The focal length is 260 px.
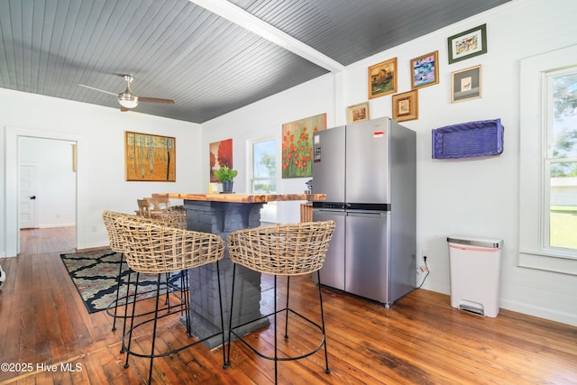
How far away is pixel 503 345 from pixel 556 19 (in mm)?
2576

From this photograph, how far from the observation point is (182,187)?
6.36 meters

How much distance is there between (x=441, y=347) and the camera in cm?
177

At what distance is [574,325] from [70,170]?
36.9 feet

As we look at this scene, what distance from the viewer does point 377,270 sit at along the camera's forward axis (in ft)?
7.99

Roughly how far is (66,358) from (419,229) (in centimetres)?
314

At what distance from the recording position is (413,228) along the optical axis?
9.25 feet

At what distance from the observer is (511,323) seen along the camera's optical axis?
6.91 ft

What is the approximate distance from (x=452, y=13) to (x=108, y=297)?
13.9 ft

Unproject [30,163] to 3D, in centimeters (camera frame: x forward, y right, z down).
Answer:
(769, -751, -84)

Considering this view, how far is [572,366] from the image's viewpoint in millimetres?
1575

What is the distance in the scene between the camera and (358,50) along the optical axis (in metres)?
3.10

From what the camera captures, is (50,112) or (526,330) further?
(50,112)

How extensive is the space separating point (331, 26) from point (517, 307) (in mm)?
3080

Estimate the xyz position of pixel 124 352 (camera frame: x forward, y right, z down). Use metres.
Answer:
(1.70, -1.05, 1.03)

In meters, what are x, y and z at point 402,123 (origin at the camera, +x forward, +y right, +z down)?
(3.03, 1.31, -0.79)

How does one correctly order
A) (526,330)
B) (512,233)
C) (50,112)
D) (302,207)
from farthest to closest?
(50,112) → (302,207) → (512,233) → (526,330)

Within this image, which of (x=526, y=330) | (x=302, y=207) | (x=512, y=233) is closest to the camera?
(x=526, y=330)

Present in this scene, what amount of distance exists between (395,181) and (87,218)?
5493 millimetres

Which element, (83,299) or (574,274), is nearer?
(574,274)

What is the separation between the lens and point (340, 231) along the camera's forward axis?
2.72m

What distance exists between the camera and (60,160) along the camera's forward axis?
8234 millimetres

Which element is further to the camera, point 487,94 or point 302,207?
point 302,207
